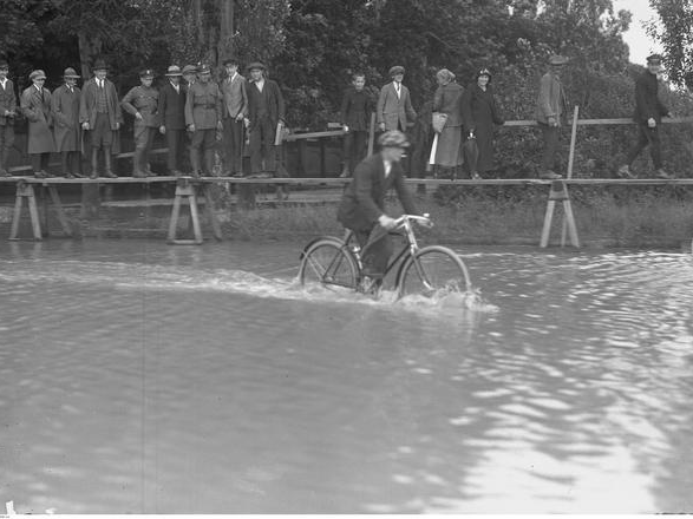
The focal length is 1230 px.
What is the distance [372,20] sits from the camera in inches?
1330

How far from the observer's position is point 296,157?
25151 millimetres

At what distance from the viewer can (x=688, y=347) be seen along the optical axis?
9.57m

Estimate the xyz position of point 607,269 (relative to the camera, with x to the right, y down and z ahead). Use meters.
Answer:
(3.13, 0.12, 14.77)

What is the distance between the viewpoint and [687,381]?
8278 millimetres

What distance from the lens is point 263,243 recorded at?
18.2 meters

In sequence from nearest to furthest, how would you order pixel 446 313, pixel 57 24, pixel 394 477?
1. pixel 394 477
2. pixel 446 313
3. pixel 57 24

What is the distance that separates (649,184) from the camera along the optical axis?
18.2 m

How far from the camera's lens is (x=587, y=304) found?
1179 cm

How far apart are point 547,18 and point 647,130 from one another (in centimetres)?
3169

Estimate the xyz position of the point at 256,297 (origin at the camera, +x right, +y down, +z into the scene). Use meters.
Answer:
(-0.90, 0.38, 12.32)

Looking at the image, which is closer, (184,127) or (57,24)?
(184,127)

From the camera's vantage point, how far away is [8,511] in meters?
5.42

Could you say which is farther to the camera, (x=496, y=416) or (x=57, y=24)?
(x=57, y=24)

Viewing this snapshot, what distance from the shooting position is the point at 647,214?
18024mm

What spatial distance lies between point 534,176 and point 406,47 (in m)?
15.5

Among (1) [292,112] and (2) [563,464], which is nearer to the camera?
(2) [563,464]

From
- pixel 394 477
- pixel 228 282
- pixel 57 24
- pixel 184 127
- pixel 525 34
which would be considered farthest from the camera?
pixel 525 34

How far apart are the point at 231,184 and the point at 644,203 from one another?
7.38m

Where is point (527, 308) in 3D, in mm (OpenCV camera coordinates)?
(1700, 461, 11579)

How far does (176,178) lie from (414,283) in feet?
25.5

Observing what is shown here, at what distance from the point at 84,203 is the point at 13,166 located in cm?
938

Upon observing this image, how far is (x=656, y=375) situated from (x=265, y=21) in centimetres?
1357
